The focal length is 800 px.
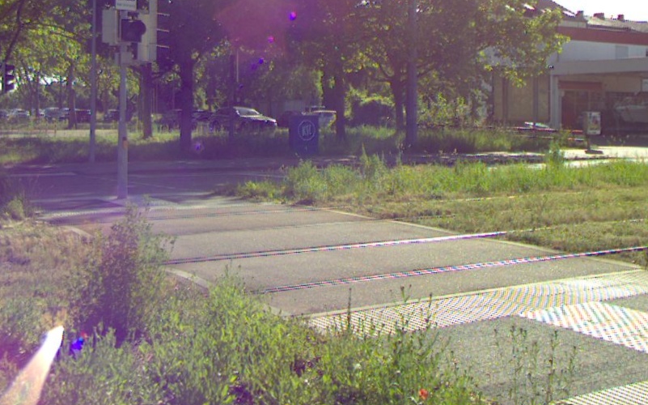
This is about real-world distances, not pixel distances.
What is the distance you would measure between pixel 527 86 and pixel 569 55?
58.7 ft

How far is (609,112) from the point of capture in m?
55.3

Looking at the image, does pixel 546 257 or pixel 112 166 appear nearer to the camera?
pixel 546 257

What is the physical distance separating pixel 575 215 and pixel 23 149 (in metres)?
20.4

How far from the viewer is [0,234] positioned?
8532 millimetres

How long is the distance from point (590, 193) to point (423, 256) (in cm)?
711

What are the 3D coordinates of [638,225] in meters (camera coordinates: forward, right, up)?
(10.43, 3.82, -0.23)

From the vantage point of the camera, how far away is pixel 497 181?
15.9 meters

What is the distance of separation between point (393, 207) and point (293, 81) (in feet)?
180

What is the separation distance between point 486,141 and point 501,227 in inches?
1076

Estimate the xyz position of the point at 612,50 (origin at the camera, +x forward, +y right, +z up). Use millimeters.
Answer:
(62213, 21525, 11133)

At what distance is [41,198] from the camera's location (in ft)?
41.2

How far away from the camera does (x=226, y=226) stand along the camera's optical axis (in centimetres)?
996

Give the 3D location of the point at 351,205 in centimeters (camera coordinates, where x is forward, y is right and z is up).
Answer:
(1216, 39, -3)

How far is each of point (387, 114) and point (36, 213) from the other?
1652 inches

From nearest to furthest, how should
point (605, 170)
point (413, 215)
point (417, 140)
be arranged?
point (413, 215), point (605, 170), point (417, 140)

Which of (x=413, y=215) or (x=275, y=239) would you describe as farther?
(x=413, y=215)

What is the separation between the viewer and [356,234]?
9.50 m

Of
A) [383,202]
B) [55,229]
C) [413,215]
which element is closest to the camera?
[55,229]

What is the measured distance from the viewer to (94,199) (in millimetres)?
12575

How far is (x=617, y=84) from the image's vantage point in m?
62.9

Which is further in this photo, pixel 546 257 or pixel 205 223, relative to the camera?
pixel 205 223

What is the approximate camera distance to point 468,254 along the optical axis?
8.37 meters
